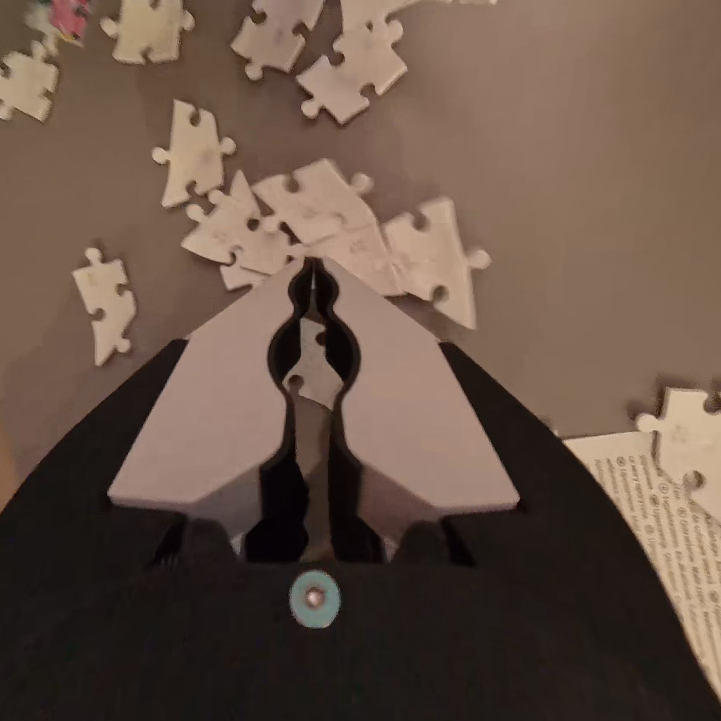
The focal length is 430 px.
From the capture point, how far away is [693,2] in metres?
0.124

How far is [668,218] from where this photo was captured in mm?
135

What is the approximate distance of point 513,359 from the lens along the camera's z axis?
0.485 ft

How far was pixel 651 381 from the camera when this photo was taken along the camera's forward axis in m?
0.143

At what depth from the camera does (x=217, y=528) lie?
0.061 m

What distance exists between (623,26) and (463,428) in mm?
137

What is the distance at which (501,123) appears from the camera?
136mm

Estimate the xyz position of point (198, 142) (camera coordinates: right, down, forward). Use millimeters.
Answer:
(-63, -84, 149)

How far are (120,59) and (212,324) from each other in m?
0.138

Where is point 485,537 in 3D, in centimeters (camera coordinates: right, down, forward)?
(1.7, 2.4, 6.6)

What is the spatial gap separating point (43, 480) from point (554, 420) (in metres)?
0.139

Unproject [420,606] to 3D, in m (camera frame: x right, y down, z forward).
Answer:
(0.006, 0.027, 0.054)

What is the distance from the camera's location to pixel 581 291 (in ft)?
0.464

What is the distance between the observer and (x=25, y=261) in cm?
16.9

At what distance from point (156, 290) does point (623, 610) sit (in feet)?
0.536

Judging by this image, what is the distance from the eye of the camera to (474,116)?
13.7 cm
